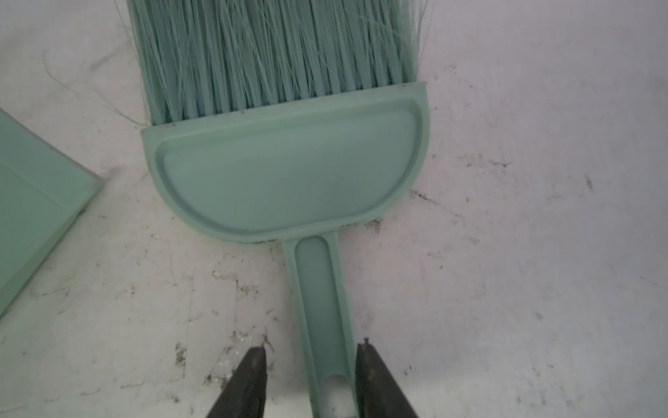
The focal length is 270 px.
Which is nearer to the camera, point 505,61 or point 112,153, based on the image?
point 112,153

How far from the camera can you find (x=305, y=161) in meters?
0.115

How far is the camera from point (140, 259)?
0.353 feet

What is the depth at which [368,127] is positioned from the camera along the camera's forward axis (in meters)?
0.120

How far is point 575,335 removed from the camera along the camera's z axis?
129 mm

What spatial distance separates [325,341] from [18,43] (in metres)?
0.184

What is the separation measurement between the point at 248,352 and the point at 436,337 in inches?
3.10

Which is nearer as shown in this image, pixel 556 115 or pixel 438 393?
pixel 438 393

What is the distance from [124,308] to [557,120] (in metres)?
0.209

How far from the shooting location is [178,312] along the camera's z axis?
10.8cm

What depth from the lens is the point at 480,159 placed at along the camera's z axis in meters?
0.132

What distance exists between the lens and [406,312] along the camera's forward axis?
12.0 centimetres

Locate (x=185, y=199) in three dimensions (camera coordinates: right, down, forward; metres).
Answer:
(-0.061, -0.004, 0.107)

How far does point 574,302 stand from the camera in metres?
0.130

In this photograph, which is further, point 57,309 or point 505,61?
point 505,61

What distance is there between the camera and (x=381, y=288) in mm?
120

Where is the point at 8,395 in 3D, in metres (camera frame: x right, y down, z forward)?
(-0.128, 0.069, 0.096)

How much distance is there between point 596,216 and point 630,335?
0.162 ft

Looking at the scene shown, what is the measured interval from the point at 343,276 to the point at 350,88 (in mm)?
75

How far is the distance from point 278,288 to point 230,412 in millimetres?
51

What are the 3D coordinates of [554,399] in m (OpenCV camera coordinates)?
(0.091, 0.075, 0.125)
